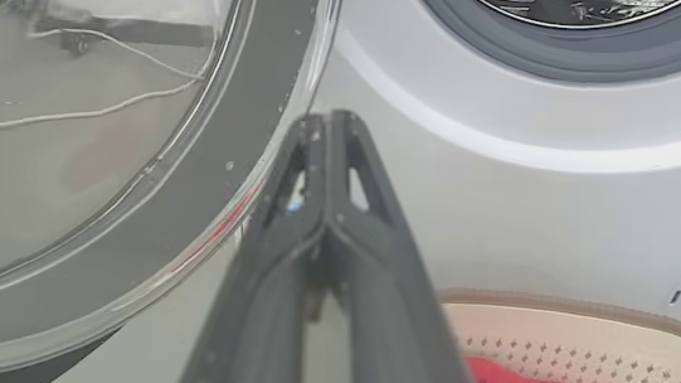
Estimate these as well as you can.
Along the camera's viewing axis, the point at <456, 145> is 0.549 m out.
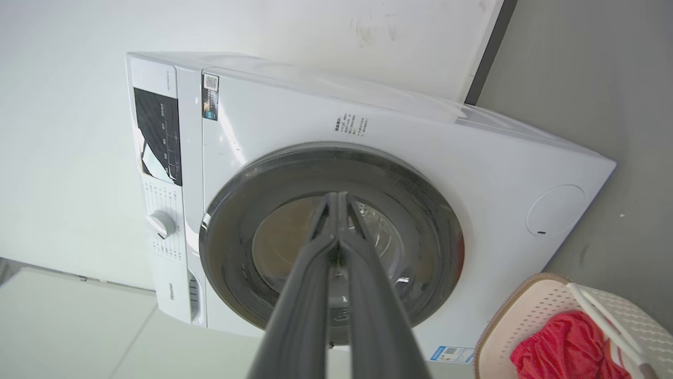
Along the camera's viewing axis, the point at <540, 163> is 0.426 m out.
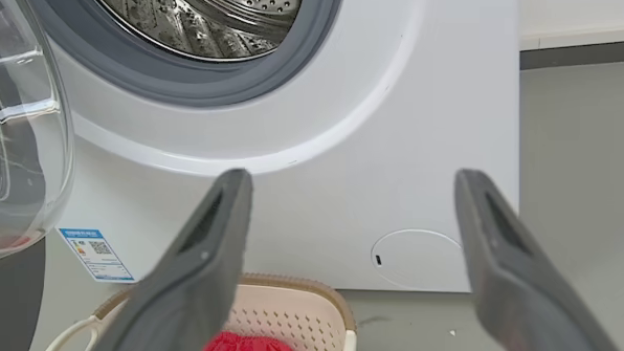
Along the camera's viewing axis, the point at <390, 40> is 0.455 m out.
